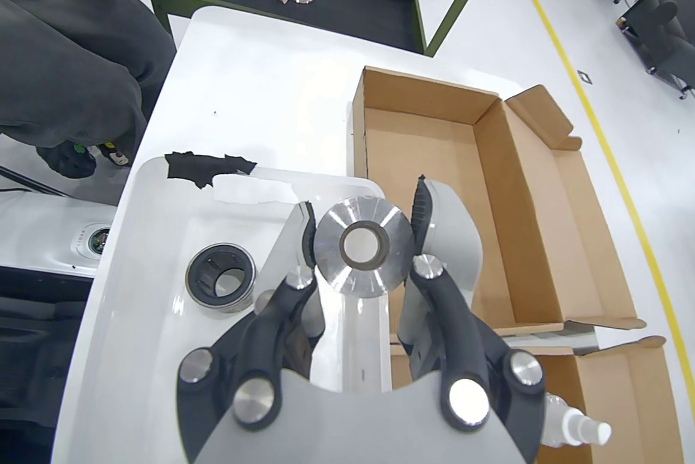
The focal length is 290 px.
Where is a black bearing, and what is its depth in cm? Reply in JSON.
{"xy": [221, 278], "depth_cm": 26.2}
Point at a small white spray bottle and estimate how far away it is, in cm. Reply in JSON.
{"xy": [574, 428], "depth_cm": 19.9}
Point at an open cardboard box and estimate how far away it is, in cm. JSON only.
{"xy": [498, 226], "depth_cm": 39.8}
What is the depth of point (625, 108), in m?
2.044
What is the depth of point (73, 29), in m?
0.439
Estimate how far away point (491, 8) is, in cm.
197.2
